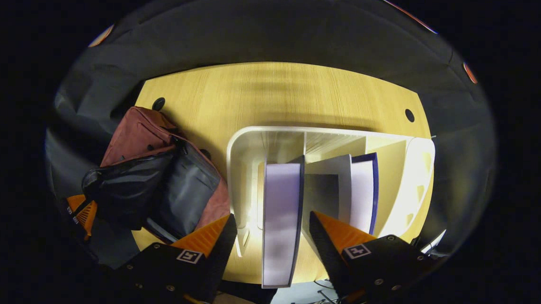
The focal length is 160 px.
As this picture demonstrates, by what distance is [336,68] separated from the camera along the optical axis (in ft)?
1.194

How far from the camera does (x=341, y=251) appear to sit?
0.225 ft

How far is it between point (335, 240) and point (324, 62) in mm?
435

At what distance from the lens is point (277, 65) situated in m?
0.365

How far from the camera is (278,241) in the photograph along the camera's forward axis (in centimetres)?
10.1

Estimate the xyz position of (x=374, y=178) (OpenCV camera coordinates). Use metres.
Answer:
(0.089, 0.025, 0.106)

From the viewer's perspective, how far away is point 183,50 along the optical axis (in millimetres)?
233

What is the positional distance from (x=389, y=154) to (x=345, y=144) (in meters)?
0.090

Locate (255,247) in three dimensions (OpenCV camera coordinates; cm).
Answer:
(-3.6, 27.9, 31.7)

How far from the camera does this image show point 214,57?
29.7 cm

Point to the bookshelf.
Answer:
(246,145)

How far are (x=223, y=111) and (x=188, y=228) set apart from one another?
346mm

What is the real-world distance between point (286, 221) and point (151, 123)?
32.1 cm

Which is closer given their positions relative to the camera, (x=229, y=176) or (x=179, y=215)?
(x=229, y=176)

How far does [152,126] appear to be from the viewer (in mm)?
243

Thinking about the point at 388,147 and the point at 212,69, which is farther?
the point at 212,69

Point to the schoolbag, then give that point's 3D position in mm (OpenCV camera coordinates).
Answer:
[137, 134], at (-301, -49, 243)

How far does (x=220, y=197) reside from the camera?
0.300 metres

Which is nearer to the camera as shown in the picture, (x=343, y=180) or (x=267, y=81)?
(x=343, y=180)
